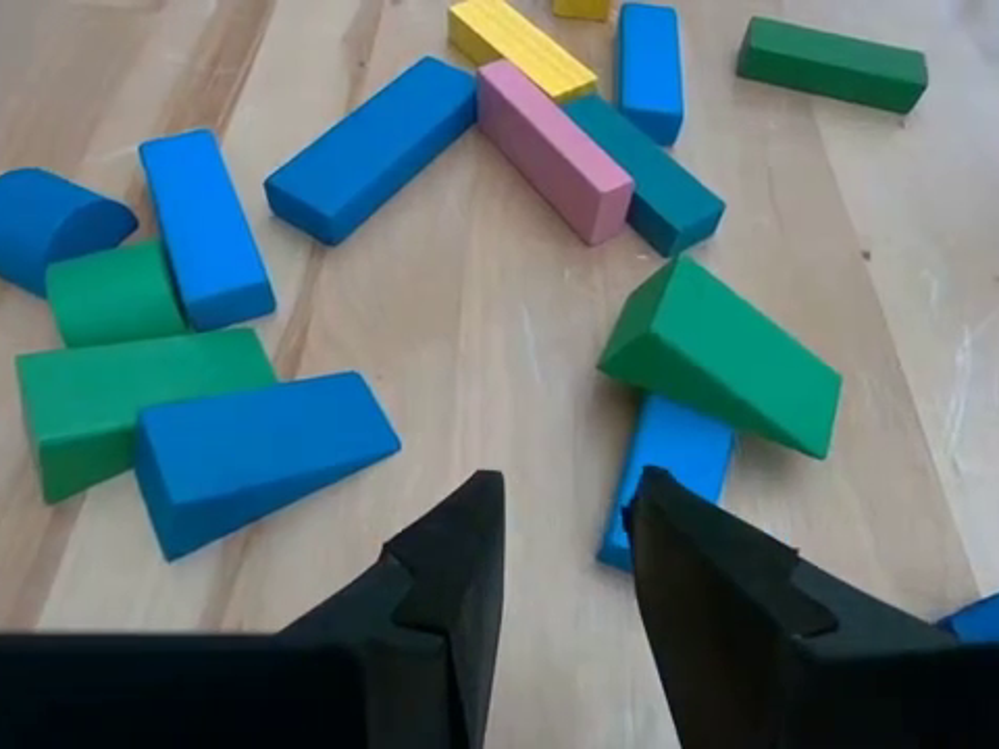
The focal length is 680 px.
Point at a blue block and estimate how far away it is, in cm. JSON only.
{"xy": [350, 169], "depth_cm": 22.4}
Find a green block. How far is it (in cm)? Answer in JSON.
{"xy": [698, 350], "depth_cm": 17.0}
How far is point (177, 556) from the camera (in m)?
0.165
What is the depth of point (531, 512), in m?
0.179
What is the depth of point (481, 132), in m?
0.261
